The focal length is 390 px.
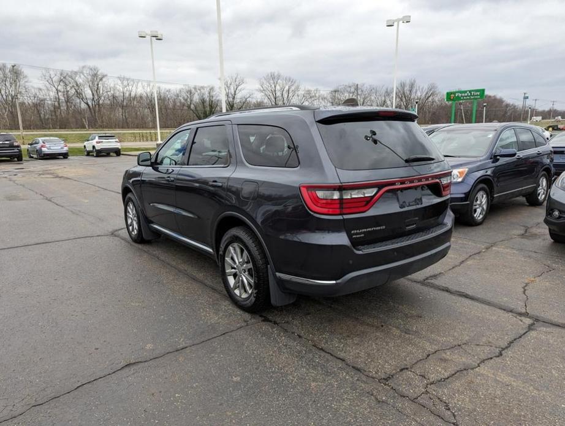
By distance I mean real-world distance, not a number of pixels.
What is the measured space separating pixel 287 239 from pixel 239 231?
2.13 ft

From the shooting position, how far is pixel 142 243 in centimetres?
602

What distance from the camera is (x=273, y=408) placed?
96.3 inches

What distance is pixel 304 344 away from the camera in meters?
3.18

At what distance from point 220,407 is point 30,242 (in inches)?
207

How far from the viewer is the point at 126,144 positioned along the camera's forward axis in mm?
47969

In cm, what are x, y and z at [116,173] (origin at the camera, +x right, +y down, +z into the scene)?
(-745, -177, 1755)

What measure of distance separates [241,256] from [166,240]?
285 centimetres

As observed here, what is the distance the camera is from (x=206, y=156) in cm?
421

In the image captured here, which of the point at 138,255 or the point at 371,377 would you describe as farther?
the point at 138,255

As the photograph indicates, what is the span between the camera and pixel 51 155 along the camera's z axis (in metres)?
27.3

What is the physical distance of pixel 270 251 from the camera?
3232 mm

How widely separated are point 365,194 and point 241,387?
1.63 meters

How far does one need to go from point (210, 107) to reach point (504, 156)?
226 ft

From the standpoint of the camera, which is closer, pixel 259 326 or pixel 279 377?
pixel 279 377

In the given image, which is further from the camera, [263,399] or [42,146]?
[42,146]

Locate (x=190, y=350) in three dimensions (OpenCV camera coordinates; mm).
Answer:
(-730, 1088, 3100)

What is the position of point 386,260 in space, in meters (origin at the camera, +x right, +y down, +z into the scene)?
(0.84, 0.38, 3.13)

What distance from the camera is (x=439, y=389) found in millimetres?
2586

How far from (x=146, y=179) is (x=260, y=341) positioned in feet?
9.98

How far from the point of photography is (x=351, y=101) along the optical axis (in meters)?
4.02

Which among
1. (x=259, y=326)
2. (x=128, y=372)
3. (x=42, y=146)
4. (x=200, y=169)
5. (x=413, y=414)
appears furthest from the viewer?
(x=42, y=146)

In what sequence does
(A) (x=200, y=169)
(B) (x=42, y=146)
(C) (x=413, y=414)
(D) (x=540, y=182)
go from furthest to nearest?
(B) (x=42, y=146) > (D) (x=540, y=182) > (A) (x=200, y=169) > (C) (x=413, y=414)
